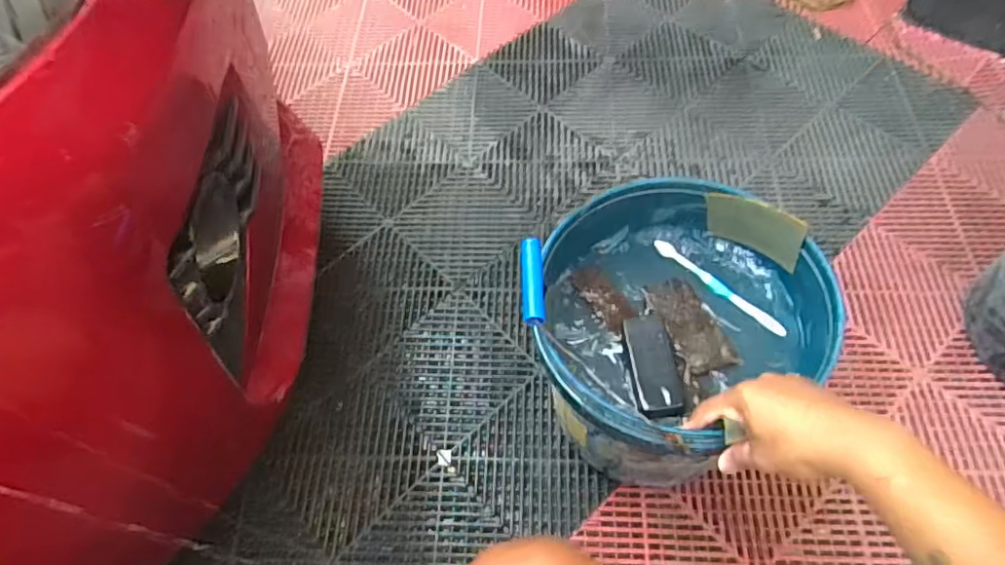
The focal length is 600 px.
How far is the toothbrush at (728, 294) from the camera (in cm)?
71.1
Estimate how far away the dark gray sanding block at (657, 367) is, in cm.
63.1
